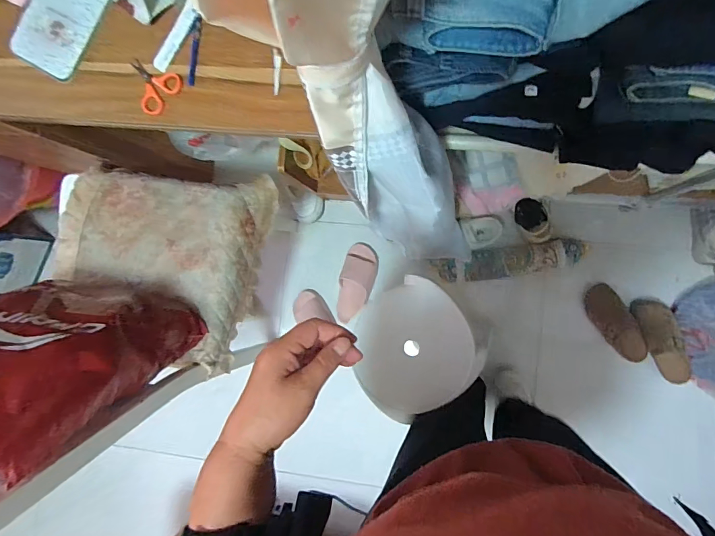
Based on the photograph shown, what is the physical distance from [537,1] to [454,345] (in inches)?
21.87

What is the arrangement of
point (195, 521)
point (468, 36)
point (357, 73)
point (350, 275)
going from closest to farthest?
point (195, 521), point (357, 73), point (468, 36), point (350, 275)

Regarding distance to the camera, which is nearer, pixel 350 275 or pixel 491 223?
pixel 491 223

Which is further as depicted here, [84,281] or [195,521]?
[84,281]

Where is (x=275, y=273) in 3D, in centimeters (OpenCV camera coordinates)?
(-24.2, 1.6, 128.1)

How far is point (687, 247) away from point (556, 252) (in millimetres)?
348

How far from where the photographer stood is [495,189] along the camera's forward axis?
1014 millimetres

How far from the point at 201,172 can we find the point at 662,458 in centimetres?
158.9

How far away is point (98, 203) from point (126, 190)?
74mm

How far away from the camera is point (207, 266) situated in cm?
90.2

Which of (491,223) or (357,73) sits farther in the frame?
(491,223)

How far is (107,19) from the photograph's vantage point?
0.606 meters

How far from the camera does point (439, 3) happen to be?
0.402 metres

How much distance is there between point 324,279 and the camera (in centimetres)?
130.8

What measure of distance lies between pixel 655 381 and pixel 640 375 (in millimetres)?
42

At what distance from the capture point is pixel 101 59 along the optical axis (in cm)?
62.5

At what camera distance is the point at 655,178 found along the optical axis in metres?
0.920

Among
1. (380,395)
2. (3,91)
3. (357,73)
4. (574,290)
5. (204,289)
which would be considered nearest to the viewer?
(357,73)

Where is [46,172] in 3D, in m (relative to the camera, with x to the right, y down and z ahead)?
(-0.829, -0.260, 1.198)

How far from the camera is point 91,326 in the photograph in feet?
2.366

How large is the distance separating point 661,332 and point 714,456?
37.2 cm

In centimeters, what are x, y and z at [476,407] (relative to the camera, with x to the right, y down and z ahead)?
(30.3, 35.1, 98.8)

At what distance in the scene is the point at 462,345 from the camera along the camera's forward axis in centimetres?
75.1
